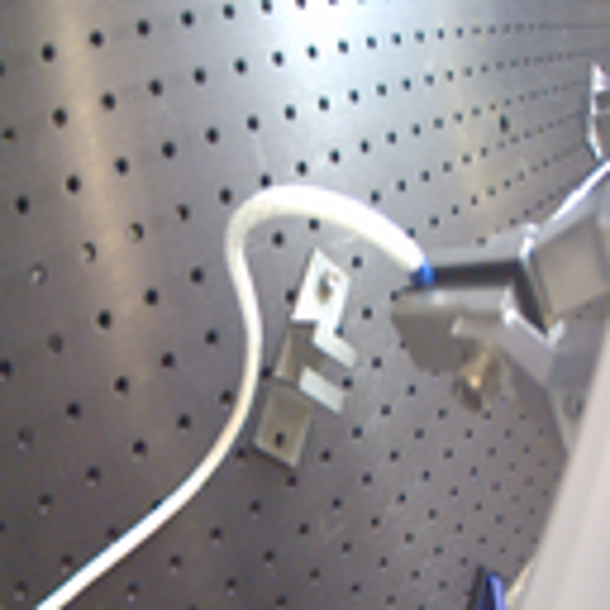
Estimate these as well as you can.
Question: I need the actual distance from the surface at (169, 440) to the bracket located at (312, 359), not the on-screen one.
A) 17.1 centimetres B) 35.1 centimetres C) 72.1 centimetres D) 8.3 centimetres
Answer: D

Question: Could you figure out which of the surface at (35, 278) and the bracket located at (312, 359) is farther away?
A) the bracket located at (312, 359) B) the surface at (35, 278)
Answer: A

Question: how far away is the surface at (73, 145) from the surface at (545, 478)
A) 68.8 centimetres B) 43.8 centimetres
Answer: B

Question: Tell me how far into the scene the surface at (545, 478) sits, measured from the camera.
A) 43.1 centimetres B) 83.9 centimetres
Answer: A

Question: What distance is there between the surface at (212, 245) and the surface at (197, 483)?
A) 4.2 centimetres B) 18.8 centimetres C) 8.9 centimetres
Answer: C

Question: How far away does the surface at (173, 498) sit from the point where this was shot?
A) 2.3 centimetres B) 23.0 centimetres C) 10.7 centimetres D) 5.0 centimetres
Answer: B

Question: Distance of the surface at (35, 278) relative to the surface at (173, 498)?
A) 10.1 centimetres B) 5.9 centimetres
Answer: A

